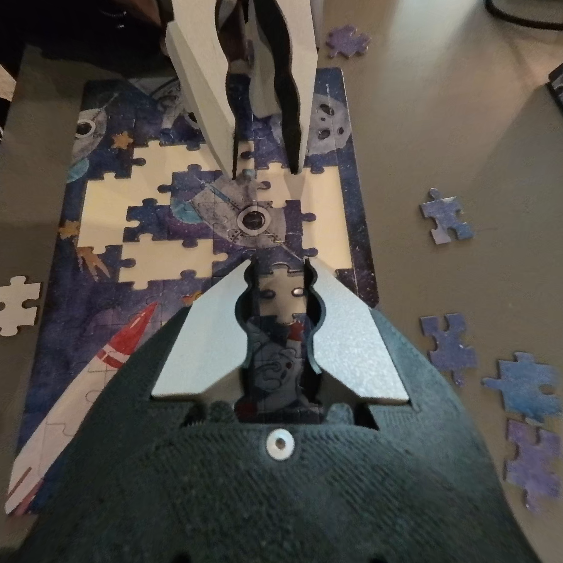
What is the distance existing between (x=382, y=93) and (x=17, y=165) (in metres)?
0.291

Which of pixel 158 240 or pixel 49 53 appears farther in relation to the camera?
pixel 49 53

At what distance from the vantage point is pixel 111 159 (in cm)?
17.9

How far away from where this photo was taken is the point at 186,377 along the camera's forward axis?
6.7cm

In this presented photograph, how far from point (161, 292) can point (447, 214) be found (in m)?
0.202

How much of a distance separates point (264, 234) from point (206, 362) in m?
0.108

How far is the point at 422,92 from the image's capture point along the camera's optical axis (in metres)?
0.193

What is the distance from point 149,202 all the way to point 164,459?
0.169 metres

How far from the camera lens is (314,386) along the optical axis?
76 millimetres

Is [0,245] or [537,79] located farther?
[537,79]

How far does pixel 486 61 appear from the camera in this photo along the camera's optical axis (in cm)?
20.1

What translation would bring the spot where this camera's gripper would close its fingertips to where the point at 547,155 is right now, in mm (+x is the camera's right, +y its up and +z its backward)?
(200, 80, -25)

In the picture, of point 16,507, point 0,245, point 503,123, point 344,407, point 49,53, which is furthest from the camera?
point 49,53

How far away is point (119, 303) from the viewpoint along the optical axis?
152mm

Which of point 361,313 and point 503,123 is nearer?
point 361,313

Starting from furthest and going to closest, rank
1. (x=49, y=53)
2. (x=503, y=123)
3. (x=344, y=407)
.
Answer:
(x=49, y=53), (x=503, y=123), (x=344, y=407)

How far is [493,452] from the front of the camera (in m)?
0.130

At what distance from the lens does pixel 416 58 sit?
20.3 centimetres

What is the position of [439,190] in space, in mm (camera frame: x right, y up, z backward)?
(115, 66, -171)

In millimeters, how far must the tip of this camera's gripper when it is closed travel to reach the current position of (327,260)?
32

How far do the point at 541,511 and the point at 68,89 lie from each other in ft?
1.394

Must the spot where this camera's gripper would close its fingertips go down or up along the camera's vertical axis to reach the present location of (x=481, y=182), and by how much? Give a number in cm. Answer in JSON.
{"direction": "up", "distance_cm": 5.8}

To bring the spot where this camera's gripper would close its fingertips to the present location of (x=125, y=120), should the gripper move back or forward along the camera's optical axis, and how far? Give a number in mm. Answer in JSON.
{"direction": "forward", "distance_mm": 35}

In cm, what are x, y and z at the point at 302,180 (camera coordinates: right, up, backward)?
(1.6, 7.5, -17.4)

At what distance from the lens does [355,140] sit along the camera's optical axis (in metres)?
0.182

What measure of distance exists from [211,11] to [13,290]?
19.8 centimetres

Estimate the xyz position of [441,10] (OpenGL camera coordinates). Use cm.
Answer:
(14.7, 24.8, -21.7)
